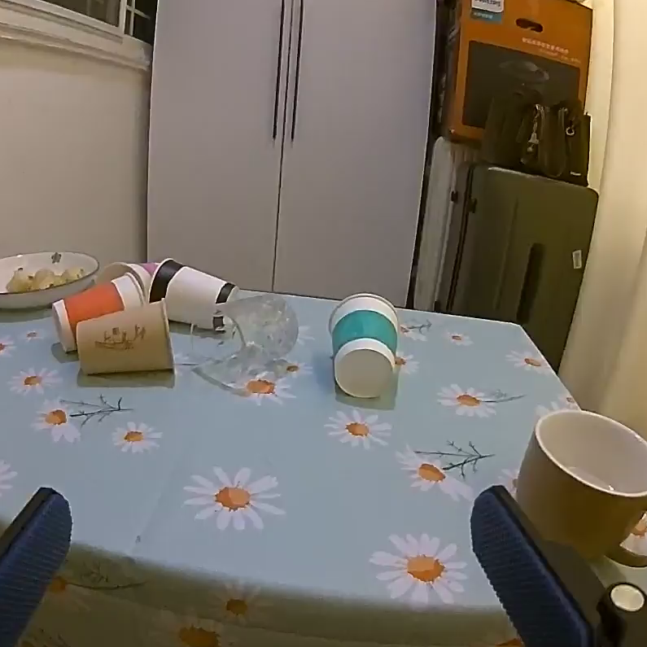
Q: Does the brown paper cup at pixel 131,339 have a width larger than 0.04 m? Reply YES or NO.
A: YES
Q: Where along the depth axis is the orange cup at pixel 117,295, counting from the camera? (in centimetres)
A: 51 cm
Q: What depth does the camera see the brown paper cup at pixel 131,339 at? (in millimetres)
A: 450 mm
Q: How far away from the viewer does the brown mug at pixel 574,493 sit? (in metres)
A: 0.25 m
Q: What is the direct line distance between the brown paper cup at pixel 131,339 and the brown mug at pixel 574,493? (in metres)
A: 0.38 m
